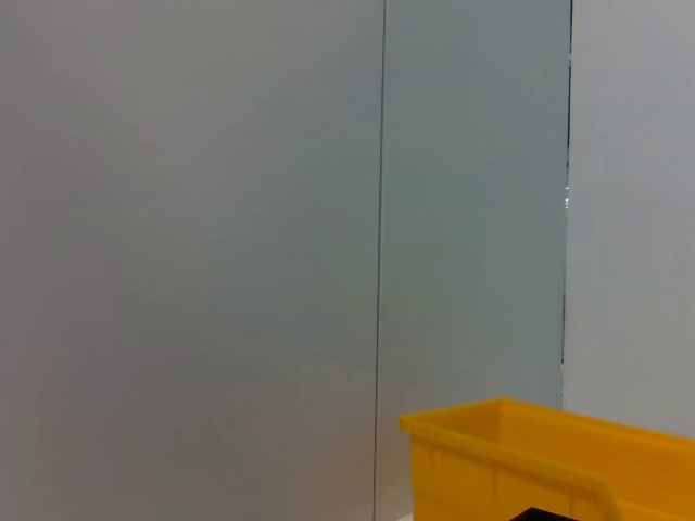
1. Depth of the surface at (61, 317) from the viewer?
412 millimeters
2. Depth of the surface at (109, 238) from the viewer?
433 millimeters
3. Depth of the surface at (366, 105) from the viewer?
609 millimeters
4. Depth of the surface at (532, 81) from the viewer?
853 millimeters
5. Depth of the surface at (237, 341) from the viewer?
508 millimeters
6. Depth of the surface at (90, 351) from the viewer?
426 millimeters
